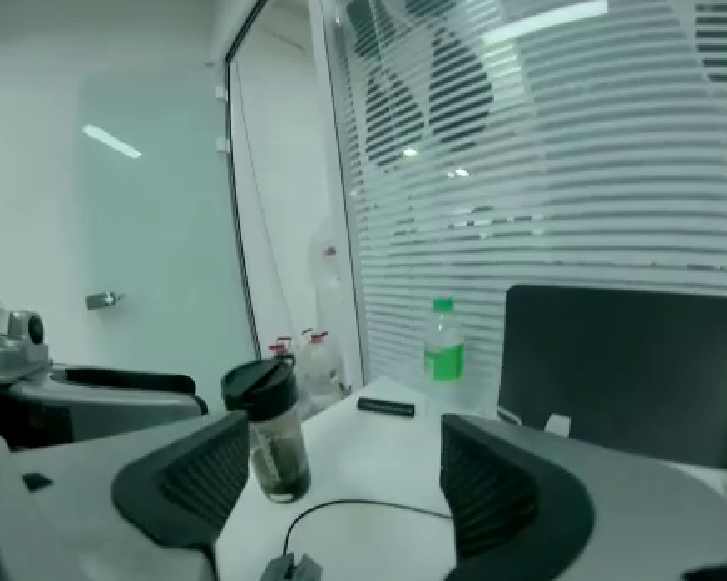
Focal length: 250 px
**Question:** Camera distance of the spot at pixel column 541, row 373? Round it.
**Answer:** 32 cm

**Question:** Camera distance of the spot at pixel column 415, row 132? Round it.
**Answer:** 47 cm

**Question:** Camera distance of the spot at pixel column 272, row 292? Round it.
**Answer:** 163 cm

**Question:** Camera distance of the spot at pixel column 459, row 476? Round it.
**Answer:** 7 cm

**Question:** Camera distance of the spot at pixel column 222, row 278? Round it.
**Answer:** 120 cm

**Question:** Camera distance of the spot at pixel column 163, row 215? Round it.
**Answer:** 98 cm

